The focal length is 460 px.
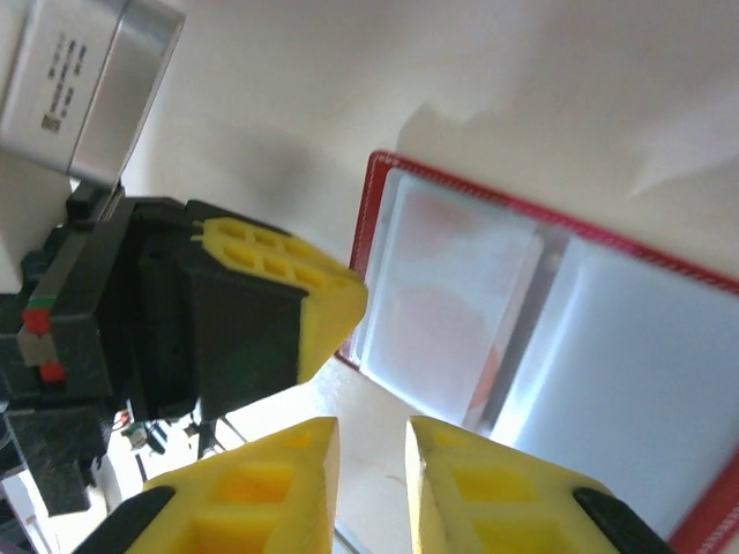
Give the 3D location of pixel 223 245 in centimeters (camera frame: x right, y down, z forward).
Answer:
(-4.6, -1.0, 14.3)

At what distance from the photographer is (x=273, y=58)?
20.9 cm

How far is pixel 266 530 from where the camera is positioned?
2.27 inches

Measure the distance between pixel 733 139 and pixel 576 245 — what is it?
1.81 inches

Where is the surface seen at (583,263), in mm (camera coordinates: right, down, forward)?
(66, -4, 139)

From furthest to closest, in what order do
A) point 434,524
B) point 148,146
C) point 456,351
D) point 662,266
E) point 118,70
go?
point 148,146 → point 456,351 → point 662,266 → point 118,70 → point 434,524

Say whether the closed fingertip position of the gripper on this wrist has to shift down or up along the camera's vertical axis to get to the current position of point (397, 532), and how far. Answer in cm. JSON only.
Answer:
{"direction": "down", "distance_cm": 10.3}

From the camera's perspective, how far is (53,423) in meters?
0.106

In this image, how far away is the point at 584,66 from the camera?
13.1 centimetres

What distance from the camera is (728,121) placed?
4.48 inches

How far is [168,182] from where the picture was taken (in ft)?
0.977

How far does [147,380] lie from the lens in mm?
142

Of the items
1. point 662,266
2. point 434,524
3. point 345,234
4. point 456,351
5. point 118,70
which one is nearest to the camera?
point 434,524

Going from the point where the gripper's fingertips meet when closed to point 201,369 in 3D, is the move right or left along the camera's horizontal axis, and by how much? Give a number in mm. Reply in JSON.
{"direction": "left", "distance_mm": 52}

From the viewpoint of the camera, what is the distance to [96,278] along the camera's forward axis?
109 millimetres

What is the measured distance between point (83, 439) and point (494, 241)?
0.132 metres

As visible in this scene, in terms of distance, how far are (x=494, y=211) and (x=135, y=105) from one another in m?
0.110

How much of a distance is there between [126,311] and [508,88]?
13.5 cm

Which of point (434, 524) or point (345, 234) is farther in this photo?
point (345, 234)

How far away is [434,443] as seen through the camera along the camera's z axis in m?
0.077

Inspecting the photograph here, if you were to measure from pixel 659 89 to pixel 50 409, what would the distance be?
17.4cm

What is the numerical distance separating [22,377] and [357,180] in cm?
13.5

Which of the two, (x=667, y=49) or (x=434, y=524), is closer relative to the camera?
(x=434, y=524)

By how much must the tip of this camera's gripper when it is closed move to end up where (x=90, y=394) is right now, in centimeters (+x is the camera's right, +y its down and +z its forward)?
(-6.7, -0.6, 1.3)

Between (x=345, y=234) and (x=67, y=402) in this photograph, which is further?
(x=345, y=234)

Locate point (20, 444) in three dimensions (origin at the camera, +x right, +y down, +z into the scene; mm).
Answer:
(-82, 40, 106)

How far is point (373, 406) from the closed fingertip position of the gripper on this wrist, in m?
0.136
